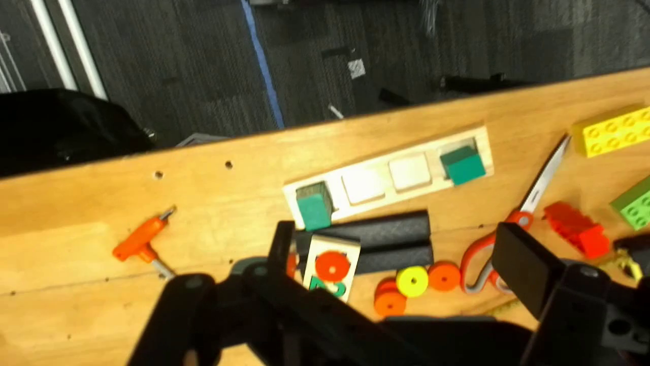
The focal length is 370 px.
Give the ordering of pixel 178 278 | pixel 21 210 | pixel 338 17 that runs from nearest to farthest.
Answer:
pixel 178 278 < pixel 21 210 < pixel 338 17

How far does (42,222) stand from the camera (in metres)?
0.432

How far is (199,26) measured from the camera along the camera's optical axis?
1208mm

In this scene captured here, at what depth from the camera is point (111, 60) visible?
1.248 meters

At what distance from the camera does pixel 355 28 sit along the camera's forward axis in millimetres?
1199

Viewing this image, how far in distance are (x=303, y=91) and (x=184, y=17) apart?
44.5 centimetres

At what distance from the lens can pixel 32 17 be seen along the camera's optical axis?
3.900 feet

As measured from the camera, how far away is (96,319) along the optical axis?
0.477 meters

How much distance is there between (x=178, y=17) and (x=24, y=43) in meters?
0.514

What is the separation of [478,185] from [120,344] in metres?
0.491

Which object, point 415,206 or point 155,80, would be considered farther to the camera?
point 155,80

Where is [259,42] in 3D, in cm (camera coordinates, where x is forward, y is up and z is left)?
(122.0, 46.6, 21.9)

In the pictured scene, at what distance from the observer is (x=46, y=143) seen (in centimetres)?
106.7

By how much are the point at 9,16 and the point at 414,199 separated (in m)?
1.465

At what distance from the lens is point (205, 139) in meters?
1.270

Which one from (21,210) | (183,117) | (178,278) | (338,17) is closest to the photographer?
(178,278)

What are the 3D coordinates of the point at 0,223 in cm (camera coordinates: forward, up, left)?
(43.4, -4.5, 38.0)

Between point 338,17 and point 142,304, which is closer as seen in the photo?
point 142,304

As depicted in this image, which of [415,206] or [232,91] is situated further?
[232,91]

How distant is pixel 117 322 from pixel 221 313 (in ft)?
1.504

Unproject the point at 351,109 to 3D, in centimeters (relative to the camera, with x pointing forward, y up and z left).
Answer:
(128.1, 26.1, -8.5)

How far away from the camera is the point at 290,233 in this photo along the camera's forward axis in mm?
143

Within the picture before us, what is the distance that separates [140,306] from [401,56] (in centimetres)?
106.2
